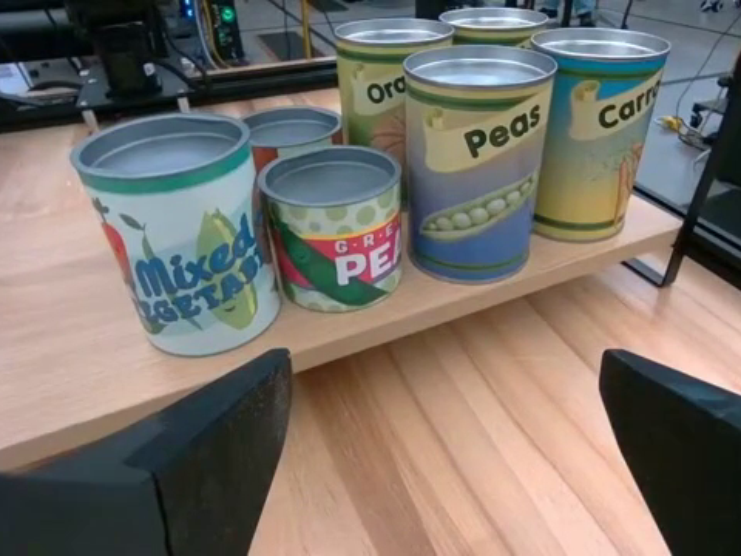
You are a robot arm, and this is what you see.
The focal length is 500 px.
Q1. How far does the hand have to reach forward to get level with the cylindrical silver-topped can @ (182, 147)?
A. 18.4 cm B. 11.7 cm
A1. B

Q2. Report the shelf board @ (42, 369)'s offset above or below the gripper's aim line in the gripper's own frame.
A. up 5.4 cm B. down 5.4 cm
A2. B

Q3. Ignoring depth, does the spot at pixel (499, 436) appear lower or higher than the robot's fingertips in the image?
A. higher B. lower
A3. B

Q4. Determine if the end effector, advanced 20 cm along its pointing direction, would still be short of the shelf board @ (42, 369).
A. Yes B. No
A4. B

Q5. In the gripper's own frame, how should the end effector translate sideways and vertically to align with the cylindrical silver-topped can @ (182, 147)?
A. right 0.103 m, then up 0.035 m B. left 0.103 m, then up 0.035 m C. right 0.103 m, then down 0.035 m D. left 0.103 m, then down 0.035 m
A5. B

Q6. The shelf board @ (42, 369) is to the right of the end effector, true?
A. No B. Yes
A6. A

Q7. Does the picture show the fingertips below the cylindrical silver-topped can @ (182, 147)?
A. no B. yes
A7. B

